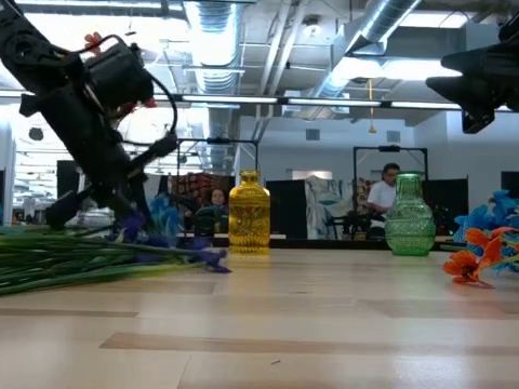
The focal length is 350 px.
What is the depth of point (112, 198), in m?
0.438
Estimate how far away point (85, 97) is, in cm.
42.7
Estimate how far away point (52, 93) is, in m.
0.404
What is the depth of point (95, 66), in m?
0.428
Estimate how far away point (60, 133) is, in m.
0.421
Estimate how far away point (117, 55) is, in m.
0.433
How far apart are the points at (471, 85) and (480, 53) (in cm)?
6.0
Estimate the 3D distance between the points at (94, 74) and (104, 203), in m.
0.156
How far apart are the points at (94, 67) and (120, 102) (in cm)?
4.9
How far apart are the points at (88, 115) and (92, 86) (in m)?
0.035
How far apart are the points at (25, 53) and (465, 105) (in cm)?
50.4
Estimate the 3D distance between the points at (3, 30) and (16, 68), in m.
0.046
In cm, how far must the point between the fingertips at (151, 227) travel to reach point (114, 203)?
6.8
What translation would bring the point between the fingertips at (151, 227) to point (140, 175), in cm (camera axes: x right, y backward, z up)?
-0.9, 3.1, 7.0
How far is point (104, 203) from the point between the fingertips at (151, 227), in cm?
7.7
